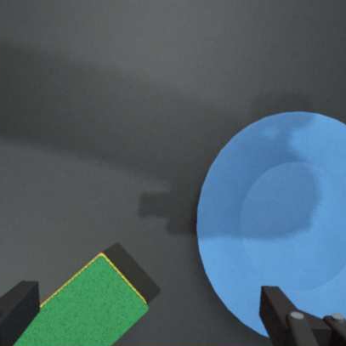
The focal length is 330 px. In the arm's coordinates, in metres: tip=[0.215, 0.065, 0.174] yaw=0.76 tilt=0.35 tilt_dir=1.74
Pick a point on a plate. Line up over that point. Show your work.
Plate: at (301, 219)
Spot straight below the gripper: (125, 260)
Error right in the image: about 0.196 m
Error up in the image: about 0.047 m
Image right, in the arm's axes = (cos(yaw), sin(yaw)) = (cos(0.76), sin(0.76)) = (0.725, 0.689)
Image up, in the arm's axes = (-sin(yaw), cos(yaw)) = (-0.689, 0.725)
Move = error right * image right + error up * image up = 0.196 * (0.725, 0.689) + 0.047 * (-0.689, 0.725) = (0.110, 0.169) m
Target = tip + move = (0.215, 0.065) + (0.110, 0.169) = (0.325, 0.234) m
Length of the move = sqrt(0.110^2 + 0.169^2) = 0.202 m
Lined up already (within 0.02 m)? 0.202 >= 0.02, so no
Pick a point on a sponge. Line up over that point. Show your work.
Sponge: at (86, 311)
Spot straight below the gripper: (125, 260)
Error right in the image: about -0.036 m
Error up in the image: about -0.041 m
Image right, in the arm's axes = (cos(yaw), sin(yaw)) = (cos(0.76), sin(0.76)) = (0.725, 0.689)
Image up, in the arm's axes = (-sin(yaw), cos(yaw)) = (-0.689, 0.725)
Move = error right * image right + error up * image up = -0.036 * (0.725, 0.689) + (-0.041) * (-0.689, 0.725) = (0.002, -0.055) m
Target = tip + move = (0.215, 0.065) + (0.002, -0.055) = (0.217, 0.010) m
Length of the move = sqrt(0.002^2 + (-0.055)^2) = 0.055 m
Lined up already (within 0.02 m)? 0.055 >= 0.02, so no
